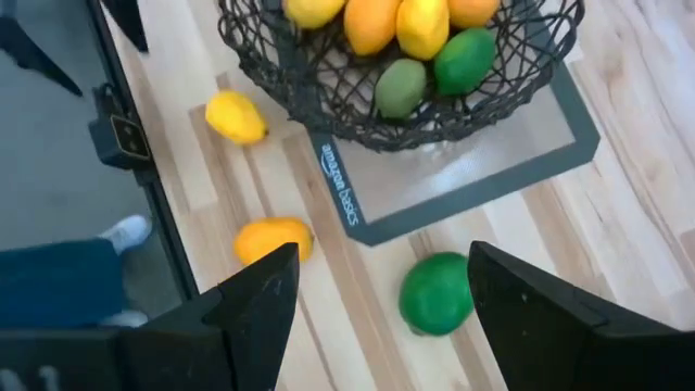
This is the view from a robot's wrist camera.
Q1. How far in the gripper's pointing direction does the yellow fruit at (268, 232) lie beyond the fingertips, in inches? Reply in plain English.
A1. The gripper's remaining advance to be level with the yellow fruit at (268, 232) is 8.4 inches.

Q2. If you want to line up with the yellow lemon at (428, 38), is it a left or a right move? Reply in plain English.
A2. From the hand's current position, the yellow lemon at (428, 38) is to the right.

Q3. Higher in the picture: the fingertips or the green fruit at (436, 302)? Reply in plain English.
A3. The fingertips are higher in the picture.

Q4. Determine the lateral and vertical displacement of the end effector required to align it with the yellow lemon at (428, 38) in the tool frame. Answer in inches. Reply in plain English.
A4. Aligning the claw with the yellow lemon at (428, 38) in the gripper's own frame takes 2.5 inches to the right and 3.2 inches up.

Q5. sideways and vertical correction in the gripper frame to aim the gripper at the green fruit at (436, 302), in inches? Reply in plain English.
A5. The sideways and vertical offset from the gripper's axis to the green fruit at (436, 302) is 2.6 inches to the right and 5.7 inches down.

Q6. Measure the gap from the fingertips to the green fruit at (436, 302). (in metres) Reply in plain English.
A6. The green fruit at (436, 302) sits 0.233 metres from the gripper's fingertips.

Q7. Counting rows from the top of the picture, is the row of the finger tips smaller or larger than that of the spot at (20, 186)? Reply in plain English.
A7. The row number is larger for the finger tips.

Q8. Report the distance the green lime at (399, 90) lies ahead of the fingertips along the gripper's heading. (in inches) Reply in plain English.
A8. The forward offset of the green lime at (399, 90) from the gripper's fingertips along the gripper's pointing direction is 10.8 inches.

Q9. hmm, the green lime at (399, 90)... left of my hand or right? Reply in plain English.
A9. To line up with the green lime at (399, 90), the gripper must shift right.

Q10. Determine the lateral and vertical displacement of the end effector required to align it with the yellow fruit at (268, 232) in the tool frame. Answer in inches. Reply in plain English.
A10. To center the yellow fruit at (268, 232) on the tool axis, the gripper moves 3.6 inches to the left and 3.8 inches down.

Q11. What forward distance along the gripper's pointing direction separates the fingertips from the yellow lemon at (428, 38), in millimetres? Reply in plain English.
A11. Along the gripper's pointing direction, the yellow lemon at (428, 38) lies ahead of the fingertips by 281 millimetres.

